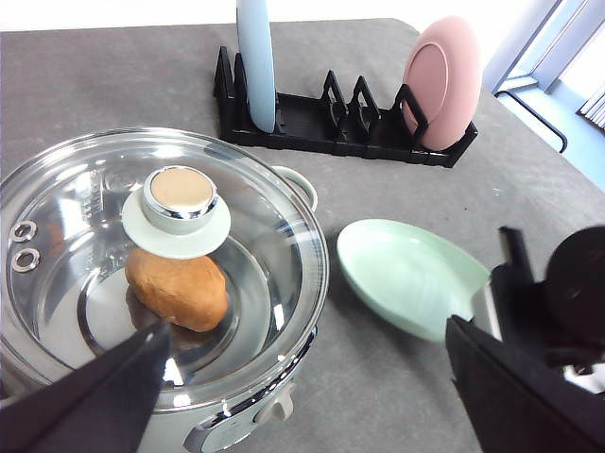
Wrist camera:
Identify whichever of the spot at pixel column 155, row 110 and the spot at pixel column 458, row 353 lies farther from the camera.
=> spot at pixel column 155, row 110
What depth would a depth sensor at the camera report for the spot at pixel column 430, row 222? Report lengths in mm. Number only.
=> 652
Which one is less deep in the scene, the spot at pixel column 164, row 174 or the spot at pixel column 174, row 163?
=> spot at pixel column 164, row 174
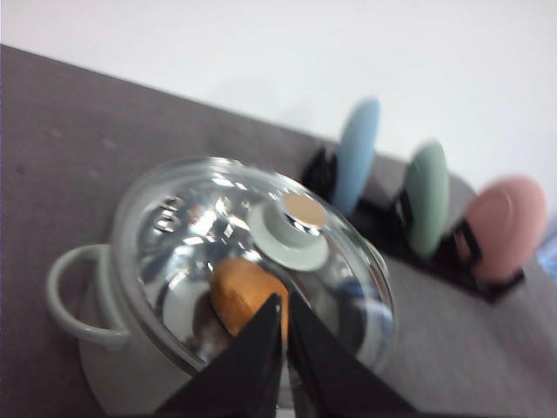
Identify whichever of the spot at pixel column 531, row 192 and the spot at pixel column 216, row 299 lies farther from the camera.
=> spot at pixel column 531, row 192
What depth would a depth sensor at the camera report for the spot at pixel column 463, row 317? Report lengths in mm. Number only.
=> 656
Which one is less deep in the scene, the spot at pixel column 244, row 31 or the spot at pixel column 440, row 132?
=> spot at pixel column 244, row 31
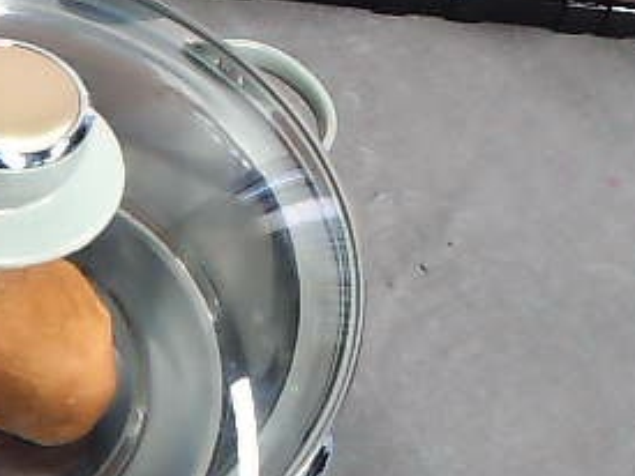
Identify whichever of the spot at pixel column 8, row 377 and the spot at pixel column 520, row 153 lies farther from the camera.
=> spot at pixel column 520, row 153
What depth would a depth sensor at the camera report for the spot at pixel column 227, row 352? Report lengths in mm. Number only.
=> 427
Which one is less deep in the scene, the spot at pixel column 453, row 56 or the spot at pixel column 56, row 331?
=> spot at pixel column 56, row 331
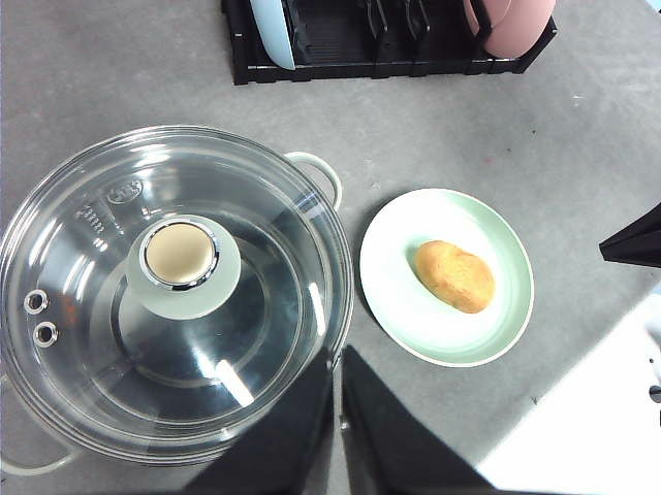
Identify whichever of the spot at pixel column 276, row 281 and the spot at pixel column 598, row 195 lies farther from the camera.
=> spot at pixel column 598, row 195
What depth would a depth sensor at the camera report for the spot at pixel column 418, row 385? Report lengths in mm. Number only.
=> 497
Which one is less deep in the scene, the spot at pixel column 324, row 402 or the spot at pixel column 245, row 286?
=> spot at pixel column 324, row 402
